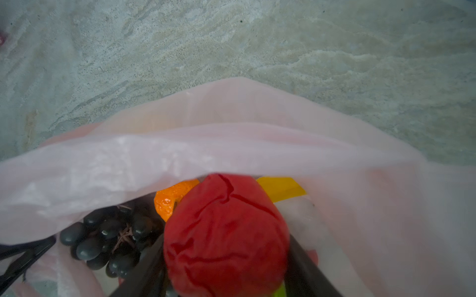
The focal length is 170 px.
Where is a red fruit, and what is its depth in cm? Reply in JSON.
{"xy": [226, 231], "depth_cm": 7.2}
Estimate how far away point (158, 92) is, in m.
0.219
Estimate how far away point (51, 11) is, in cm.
25.1
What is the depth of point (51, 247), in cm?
14.4
